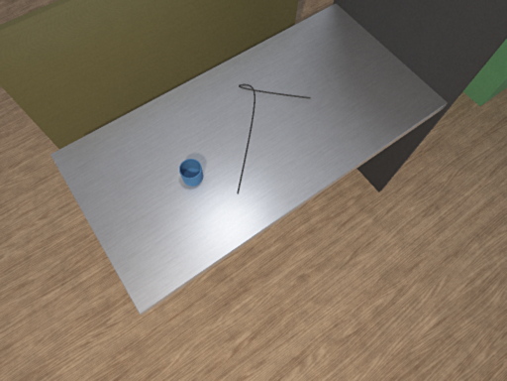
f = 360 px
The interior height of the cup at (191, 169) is 49 mm.
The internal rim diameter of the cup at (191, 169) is 58 mm.
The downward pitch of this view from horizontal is 66 deg.
